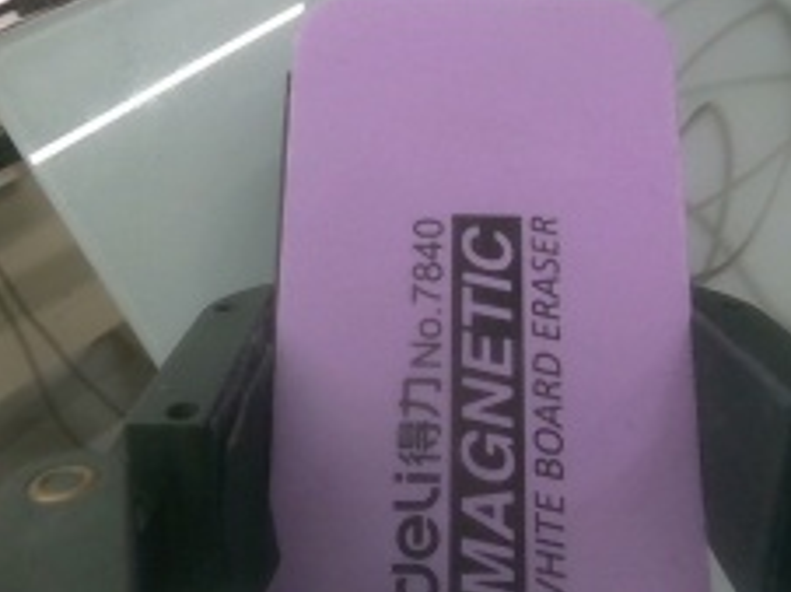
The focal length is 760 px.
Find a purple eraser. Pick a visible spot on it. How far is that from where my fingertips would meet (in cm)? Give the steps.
Where the fingertips would meet: pixel (464, 345), depth ≈ 11.4 cm
Purple eraser: pixel (488, 586), depth ≈ 8.2 cm
Ahead = object depth − fingertip depth = 8.2 − 11.4 = -3.2 cm
Right of the fingertips ≈ 0.0 cm
Down from the fingertips ≈ 2.4 cm
Distance = √(ahead² + right² + down²) = √((-3.2)² + 0.0² + 2.4²) = 4.0 cm
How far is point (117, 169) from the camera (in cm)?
11.3
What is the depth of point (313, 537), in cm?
8.1
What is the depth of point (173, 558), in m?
0.07
